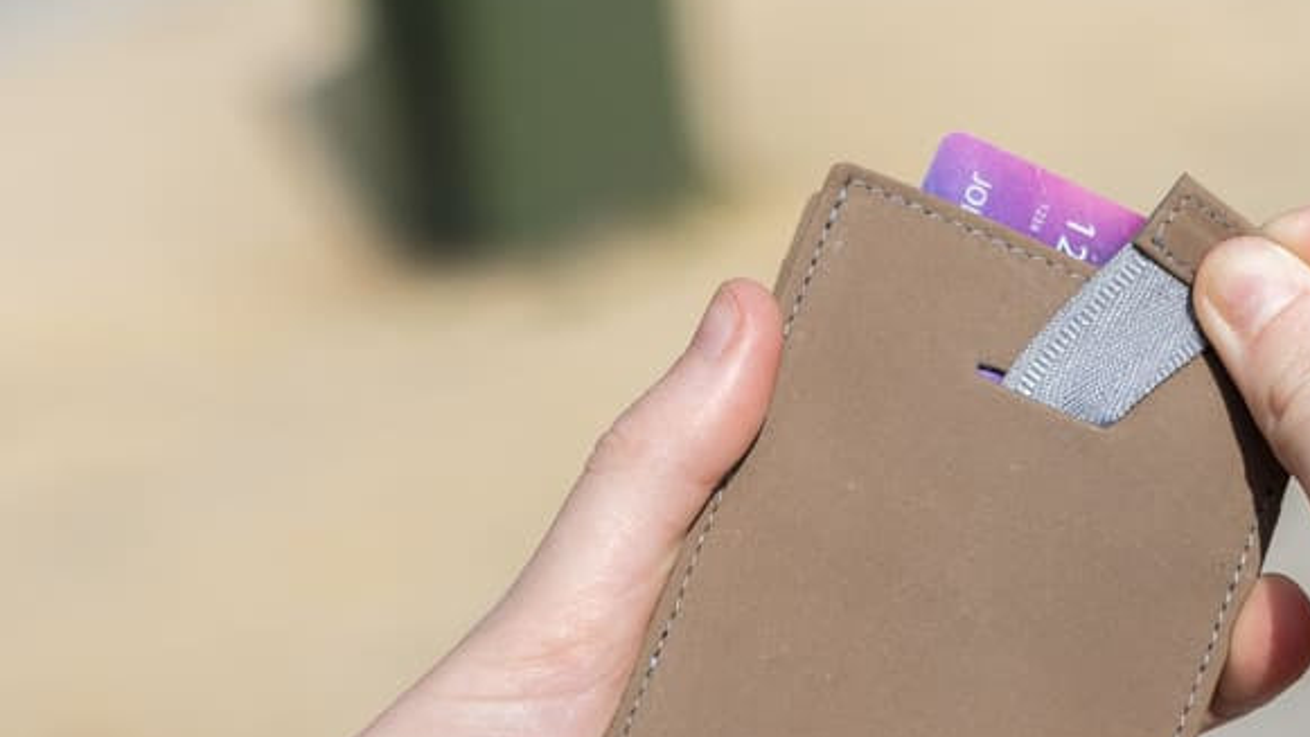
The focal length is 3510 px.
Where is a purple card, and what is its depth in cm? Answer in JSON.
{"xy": [1029, 199], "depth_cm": 45.2}
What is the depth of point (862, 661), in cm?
43.5
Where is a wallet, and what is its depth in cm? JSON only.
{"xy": [927, 652], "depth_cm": 43.6}
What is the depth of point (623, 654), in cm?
45.0
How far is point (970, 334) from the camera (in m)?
0.441
